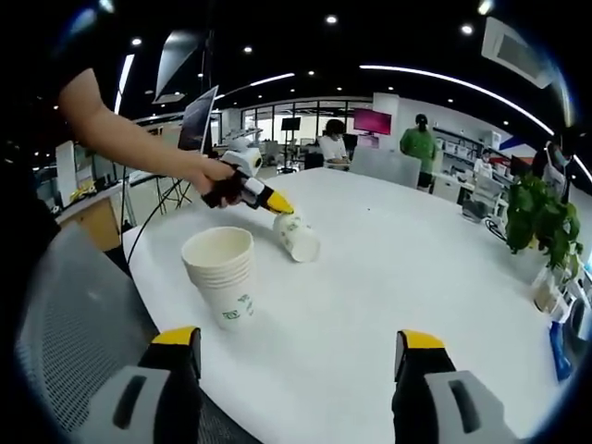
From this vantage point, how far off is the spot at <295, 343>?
approx. 18.1cm

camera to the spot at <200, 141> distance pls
approx. 53.3cm

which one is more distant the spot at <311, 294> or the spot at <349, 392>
the spot at <311, 294>

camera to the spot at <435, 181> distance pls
approx. 200.1cm

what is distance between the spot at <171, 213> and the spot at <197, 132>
approx. 30.2cm

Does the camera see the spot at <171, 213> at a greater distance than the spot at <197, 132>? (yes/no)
no

